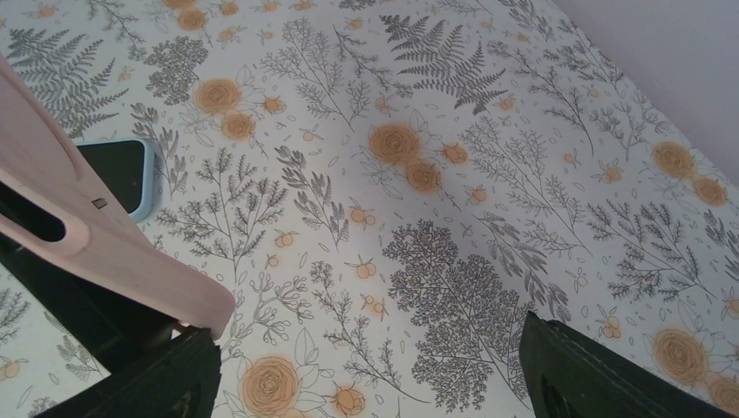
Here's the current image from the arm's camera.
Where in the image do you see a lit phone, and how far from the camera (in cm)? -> Not visible.
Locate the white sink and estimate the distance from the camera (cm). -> Can't see any white sink.
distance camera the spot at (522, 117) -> 36.1 centimetres.
